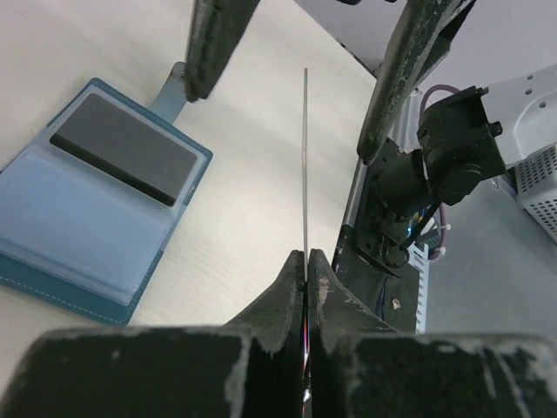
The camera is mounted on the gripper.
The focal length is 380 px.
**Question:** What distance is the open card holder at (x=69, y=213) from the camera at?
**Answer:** approximately 238 mm

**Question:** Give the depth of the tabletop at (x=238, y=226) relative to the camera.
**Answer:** approximately 313 mm

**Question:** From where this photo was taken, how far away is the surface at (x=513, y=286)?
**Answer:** approximately 542 mm

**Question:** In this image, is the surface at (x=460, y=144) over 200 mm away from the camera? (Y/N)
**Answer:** Y

